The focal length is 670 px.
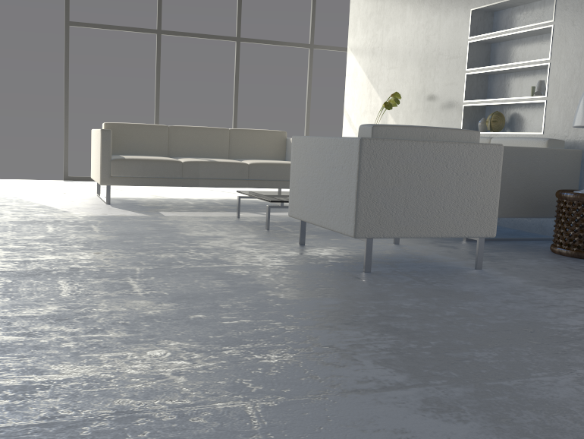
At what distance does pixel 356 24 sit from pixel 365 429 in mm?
6488

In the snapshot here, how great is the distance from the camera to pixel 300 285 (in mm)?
2661

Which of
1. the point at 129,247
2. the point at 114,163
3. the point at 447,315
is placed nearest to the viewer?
the point at 447,315

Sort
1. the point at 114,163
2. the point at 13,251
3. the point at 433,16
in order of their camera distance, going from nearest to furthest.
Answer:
the point at 13,251
the point at 114,163
the point at 433,16

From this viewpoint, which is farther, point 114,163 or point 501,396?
point 114,163

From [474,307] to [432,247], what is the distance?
1.40 meters

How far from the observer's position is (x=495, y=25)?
5534mm

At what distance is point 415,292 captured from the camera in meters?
2.67

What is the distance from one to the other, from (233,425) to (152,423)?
161 millimetres

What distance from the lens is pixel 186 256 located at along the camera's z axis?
3.18 meters

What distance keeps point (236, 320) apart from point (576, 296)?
57.5 inches

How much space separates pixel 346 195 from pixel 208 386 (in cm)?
162

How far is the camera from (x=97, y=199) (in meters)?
5.64

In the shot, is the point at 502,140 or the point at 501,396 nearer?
the point at 501,396

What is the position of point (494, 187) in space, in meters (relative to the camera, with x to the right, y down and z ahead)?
(0.94, -0.15, 3.19)

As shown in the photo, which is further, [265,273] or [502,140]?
[502,140]

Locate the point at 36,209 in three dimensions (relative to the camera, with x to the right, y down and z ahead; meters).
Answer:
(-1.83, -0.07, 4.73)

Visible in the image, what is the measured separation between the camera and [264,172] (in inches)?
225

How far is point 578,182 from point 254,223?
2.10m

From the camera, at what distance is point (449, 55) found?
575 cm

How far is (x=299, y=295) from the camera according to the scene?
8.22ft

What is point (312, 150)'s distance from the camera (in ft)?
11.1

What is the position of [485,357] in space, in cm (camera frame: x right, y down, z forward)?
(53, 38, 188)
